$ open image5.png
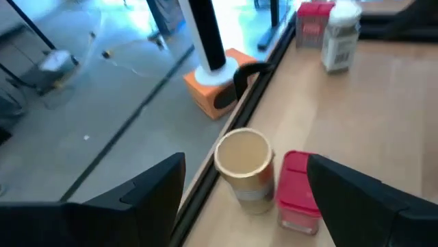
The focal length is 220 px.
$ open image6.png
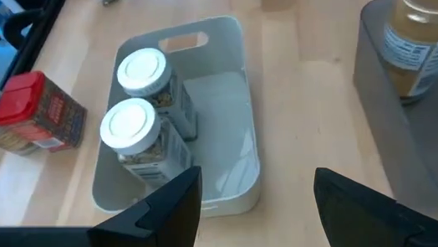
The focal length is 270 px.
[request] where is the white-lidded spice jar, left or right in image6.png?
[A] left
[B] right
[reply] A
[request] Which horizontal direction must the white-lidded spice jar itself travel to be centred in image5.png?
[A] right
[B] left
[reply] B
